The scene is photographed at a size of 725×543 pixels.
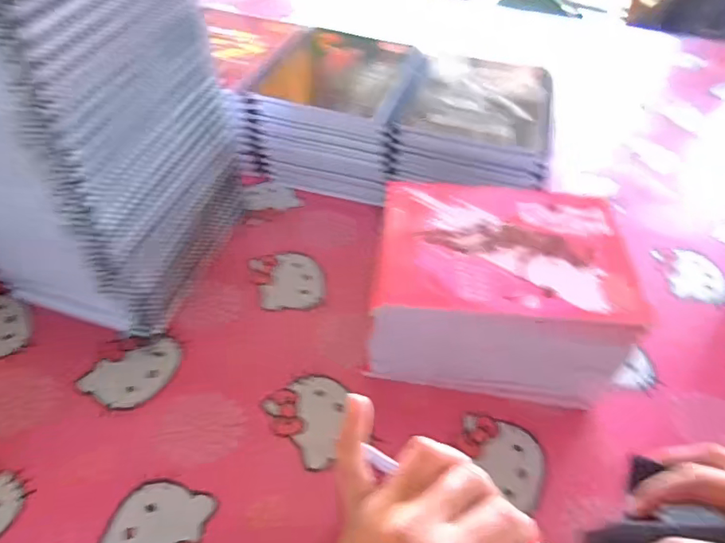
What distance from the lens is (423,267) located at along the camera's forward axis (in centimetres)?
40.7

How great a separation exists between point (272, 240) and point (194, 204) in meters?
0.111

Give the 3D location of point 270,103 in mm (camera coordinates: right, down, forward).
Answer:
(-101, -184, 574)

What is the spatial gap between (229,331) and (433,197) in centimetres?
22.6

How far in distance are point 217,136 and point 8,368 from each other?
0.914 feet

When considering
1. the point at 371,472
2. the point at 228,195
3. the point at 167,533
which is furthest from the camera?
the point at 228,195

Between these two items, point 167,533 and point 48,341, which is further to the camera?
point 48,341

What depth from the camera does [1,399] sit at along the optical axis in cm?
43.8

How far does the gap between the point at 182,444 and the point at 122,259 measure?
15.3cm

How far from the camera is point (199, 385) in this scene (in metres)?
0.451

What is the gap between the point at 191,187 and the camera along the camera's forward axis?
0.478 m

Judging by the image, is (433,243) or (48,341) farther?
(48,341)

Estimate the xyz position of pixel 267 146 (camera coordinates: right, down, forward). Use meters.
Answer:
(-0.113, -0.148, 0.622)

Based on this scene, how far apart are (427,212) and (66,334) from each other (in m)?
0.348

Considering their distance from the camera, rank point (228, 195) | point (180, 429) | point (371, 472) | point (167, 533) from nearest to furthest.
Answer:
point (371, 472) < point (167, 533) < point (180, 429) < point (228, 195)

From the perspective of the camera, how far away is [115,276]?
0.408 m

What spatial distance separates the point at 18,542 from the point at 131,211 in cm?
24.6

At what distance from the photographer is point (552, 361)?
1.395ft

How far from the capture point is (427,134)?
54.7cm

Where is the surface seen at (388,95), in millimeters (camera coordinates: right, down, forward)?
(28, -194, 575)

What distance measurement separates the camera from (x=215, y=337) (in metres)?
0.485

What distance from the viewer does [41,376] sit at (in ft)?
1.484

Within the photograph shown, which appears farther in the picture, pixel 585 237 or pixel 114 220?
pixel 585 237
